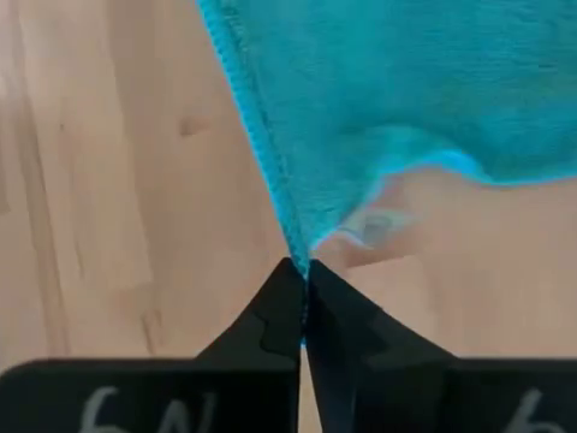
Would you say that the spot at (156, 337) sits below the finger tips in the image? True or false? true
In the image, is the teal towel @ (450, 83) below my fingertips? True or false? false
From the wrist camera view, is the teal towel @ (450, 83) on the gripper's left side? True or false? false
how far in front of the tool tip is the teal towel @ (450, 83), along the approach 12.6 centimeters
